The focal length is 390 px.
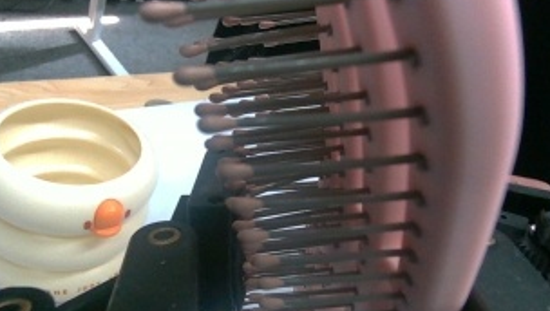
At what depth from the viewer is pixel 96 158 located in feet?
0.900

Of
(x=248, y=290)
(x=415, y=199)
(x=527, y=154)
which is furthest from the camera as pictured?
(x=527, y=154)

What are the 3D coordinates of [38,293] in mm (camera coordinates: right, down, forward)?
(-37, 22, 60)

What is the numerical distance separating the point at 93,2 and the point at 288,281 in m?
1.826

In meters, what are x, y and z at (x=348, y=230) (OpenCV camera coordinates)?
(0.012, 0.013, 0.066)

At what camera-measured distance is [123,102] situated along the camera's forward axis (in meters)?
0.469

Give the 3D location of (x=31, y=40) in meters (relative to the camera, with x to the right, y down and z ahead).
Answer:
(-0.985, -0.465, 1.550)

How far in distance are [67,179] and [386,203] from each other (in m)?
0.268

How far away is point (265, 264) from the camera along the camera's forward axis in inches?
2.97

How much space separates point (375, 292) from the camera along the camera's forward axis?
6.9 cm

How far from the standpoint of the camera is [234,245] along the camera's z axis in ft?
0.271

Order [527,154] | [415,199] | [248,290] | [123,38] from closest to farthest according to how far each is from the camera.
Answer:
[415,199] < [248,290] < [527,154] < [123,38]

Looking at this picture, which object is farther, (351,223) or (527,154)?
(527,154)

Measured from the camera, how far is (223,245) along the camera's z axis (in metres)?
0.082

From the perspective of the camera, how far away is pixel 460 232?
0.186 feet

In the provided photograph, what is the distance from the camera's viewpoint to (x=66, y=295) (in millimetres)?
233

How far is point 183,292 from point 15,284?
0.223 meters

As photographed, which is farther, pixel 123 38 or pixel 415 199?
pixel 123 38

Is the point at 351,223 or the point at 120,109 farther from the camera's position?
the point at 120,109

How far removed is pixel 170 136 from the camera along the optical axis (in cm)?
42.7

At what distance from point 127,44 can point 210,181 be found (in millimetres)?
1967

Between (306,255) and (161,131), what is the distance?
382 mm

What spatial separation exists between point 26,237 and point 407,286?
8.24 inches
